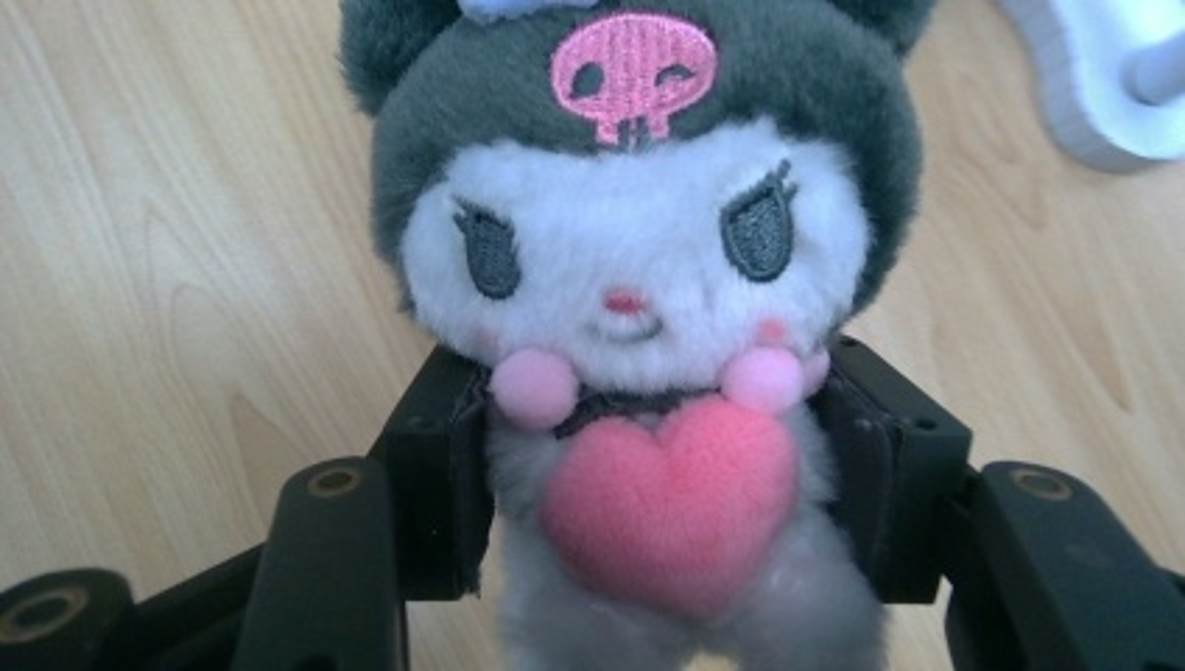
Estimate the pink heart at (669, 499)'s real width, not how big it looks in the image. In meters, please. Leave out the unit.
0.026
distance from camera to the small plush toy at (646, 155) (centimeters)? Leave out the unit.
7.0
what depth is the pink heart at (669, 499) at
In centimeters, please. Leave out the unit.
6.9
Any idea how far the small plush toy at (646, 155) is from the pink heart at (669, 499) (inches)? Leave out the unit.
1.6
